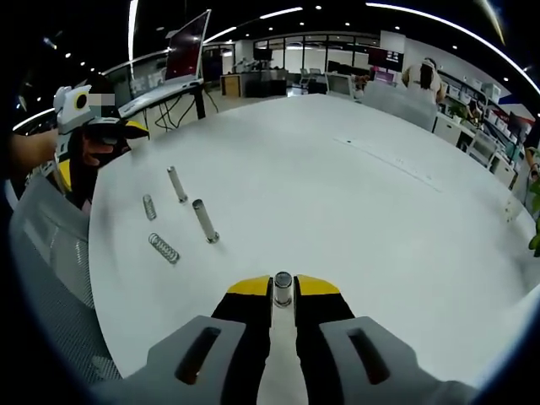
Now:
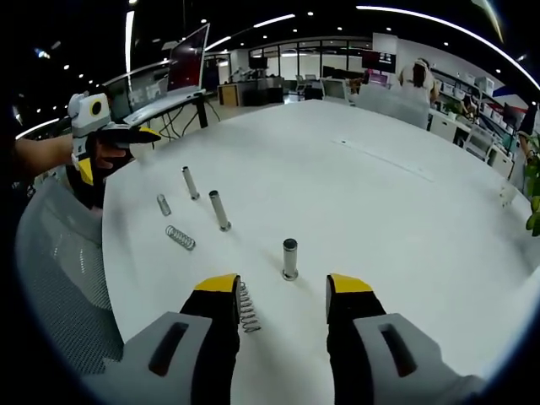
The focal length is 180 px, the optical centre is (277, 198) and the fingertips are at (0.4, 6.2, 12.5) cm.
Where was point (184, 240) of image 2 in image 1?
[167, 252]
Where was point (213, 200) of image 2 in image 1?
[197, 211]
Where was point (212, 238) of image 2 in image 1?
[197, 250]
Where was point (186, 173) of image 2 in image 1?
[172, 174]
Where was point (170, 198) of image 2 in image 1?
[157, 200]
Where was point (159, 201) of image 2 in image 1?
[144, 202]
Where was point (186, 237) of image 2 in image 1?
[170, 248]
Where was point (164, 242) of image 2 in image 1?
[147, 251]
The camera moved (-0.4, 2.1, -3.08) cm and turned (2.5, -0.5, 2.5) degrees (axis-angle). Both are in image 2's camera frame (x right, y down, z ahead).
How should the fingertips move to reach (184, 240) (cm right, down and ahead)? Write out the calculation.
Same point in image 1: (167, 252)
Lens distortion: too large to triangulate
Depth by eye ≈ 20.5 cm
Right of the camera ≈ -12.1 cm
Down from the camera ≈ 5.4 cm
Offset = (right, down, depth) - fingertips = (-12.1, 5.4, 20.5) - (0.4, 6.2, 12.5) = (-12.5, -0.8, 8.0) cm
Between the fingers? no
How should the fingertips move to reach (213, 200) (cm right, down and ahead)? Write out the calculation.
Same point in image 1: (197, 211)
Lens distortion: small
With the camera's turn undone = (197, 211) rotated by (-2.5, 0.5, -2.5) degrees = (199, 222)
Shift in y = 222 - 200 = 22 px
Pixels from centre = 222 - 198 = 24 px
Depth = (focal length · move down - pixels from centre · move ahead) / shift = (180 · 2.1 - 24 · (-3.08)) / 22 = (378 - (-73.92)) / 22 = 451.92 / 22 = 20.5 cm
Right of the camera ≈ -7.8 cm
Down from the camera ≈ 0.2 cm
Offset = (right, down, depth) - fingertips = (-7.8, 0.2, 20.5) - (0.4, 6.2, 12.5) = (-8.2, -6.0, 8.0) cm
Between the fingers? no
